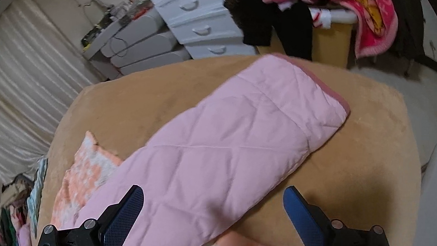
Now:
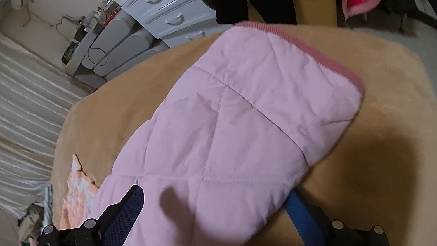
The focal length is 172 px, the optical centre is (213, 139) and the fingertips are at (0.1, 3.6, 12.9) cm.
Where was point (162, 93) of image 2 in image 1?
[205, 90]
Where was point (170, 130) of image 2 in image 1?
[220, 115]
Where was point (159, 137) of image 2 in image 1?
[209, 119]
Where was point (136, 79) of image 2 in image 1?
[176, 75]
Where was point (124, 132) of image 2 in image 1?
[162, 115]
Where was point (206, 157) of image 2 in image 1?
[248, 134]
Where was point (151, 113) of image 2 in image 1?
[195, 103]
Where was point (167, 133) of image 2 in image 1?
[216, 117]
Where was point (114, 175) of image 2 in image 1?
[151, 146]
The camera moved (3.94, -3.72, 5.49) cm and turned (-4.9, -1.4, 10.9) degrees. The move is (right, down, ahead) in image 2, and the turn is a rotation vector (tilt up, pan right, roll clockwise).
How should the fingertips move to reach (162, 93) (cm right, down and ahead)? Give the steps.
Same point in image 1: (205, 90)
Lens distortion: too large to triangulate
Estimated depth ~ 19.9 cm
Right of the camera ~ -6.3 cm
Down from the camera ~ -5.7 cm
From the fingertips = (right, down, depth) - fingertips = (-6.3, -5.7, 19.9) - (0.1, 3.6, 12.9) = (-6.4, -9.3, 7.0) cm
Is that point where the fingertips would close? no
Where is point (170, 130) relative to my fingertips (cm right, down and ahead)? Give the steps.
Same point in image 1: (220, 115)
Lens distortion: small
With the camera's turn undone = (220, 115) rotated by (4.9, 1.4, -10.9) degrees = (218, 99)
Shift in x = 218 - 170 = 48 px
Pixels from centre = 218 - 213 = 5 px
Depth = (focal length * move right - pixels from centre * move ahead) / shift = (172 * 3.94 - 5 * 5.49) / 48 = (677.68 - 27.45) / 48 = 650.23 / 48 = 13.5 cm
Right of the camera = (x - centre x) * depth / focal length = (170 - 213) * 13.5 / 172 = -3.4 cm
Down from the camera = (y - centre y) * depth / focal length = (130 - 139) * 13.5 / 172 = -0.7 cm
From the fingertips = (right, down, depth) - fingertips = (-3.4, -0.7, 13.5) - (0.1, 3.6, 12.9) = (-3.5, -4.3, 0.6) cm
Is that point where the fingertips would close? no
